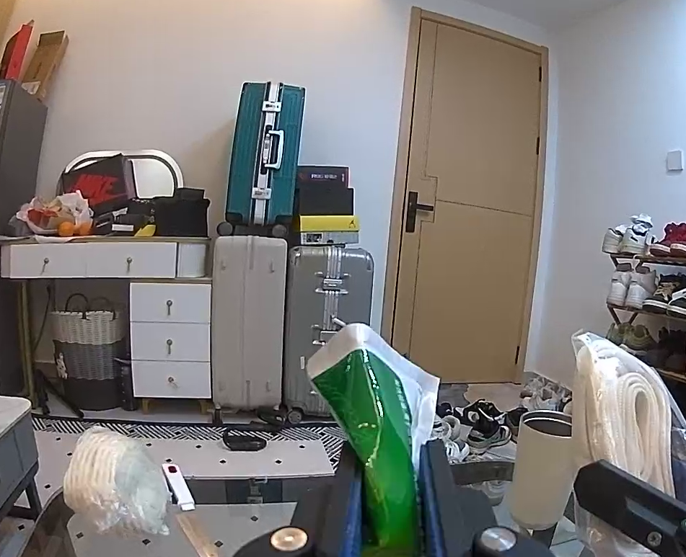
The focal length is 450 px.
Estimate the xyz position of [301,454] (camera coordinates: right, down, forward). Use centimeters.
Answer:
(-15.5, 61.5, 147.8)

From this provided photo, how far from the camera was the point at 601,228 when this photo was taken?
1985 mm

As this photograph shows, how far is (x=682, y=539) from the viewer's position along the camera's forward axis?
0.08 m

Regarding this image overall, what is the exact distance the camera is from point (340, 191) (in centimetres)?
187.5

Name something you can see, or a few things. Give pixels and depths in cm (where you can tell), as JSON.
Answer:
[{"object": "beige tumbler", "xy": [540, 470], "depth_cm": 40.6}, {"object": "glass table", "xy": [243, 508]}]

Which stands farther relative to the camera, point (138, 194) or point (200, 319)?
point (138, 194)

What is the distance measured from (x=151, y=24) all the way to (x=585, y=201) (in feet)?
8.21

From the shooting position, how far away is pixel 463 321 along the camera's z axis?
240.1 cm

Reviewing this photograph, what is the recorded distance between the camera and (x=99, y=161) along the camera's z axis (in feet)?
5.90

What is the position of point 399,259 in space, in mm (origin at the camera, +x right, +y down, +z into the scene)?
(293, -103, 2290)

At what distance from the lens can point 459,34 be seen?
2.23 meters

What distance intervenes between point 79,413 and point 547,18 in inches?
130.31

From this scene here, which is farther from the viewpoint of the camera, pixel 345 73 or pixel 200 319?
pixel 345 73

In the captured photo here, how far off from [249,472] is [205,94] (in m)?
1.74

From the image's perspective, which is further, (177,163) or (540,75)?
(540,75)

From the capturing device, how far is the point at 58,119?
6.100 feet

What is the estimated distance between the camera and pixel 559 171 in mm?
2363

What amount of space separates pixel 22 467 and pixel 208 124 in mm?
1733
